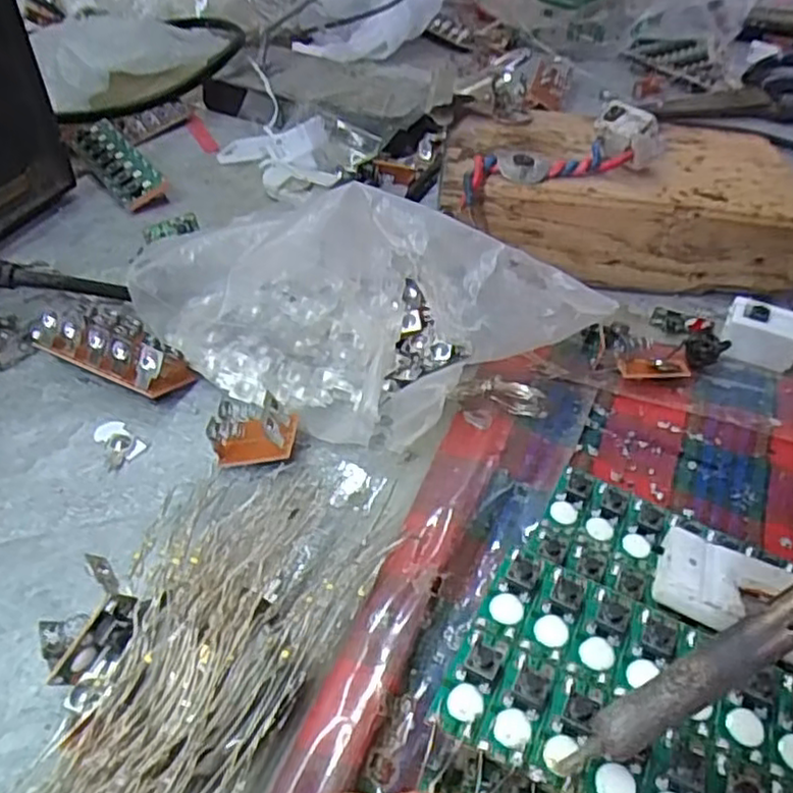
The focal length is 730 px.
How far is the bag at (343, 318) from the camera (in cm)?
22.8
